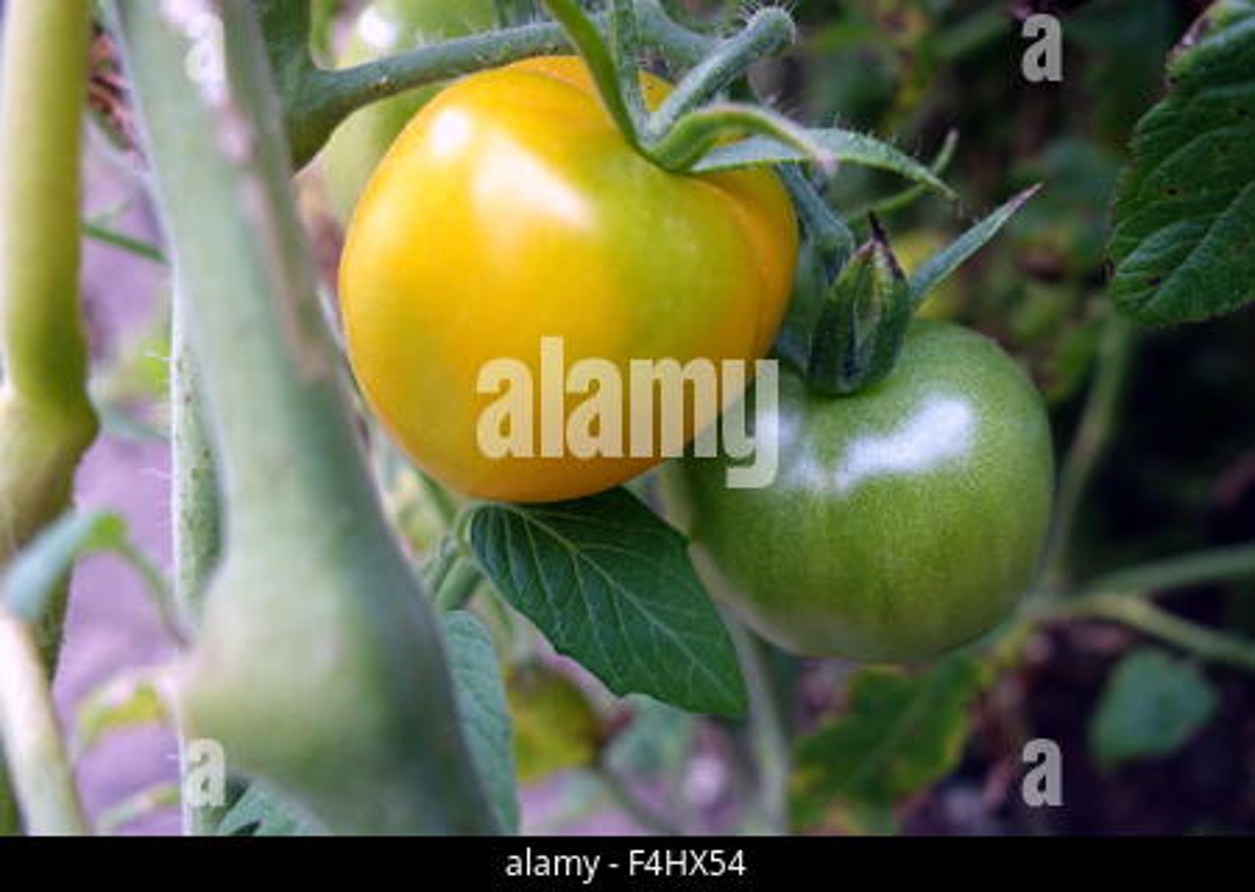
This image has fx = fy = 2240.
i need the depth for the green tomato @ (882, 505)
In cm, please. Reply in plain English.

It's about 32.7cm away.

Not the length, the width: how wide is the small leaf @ (612, 597) (cm)? Reply in plain English.

Approximately 2.3cm.

Do you know how wide the ripening tomato @ (548, 268) is (cm)? Reply in plain English.

Looks like 5.9cm.

From the image, estimate how long the small leaf @ (612, 597) really is. In cm, please. Reply in plain English.

About 4.5cm.

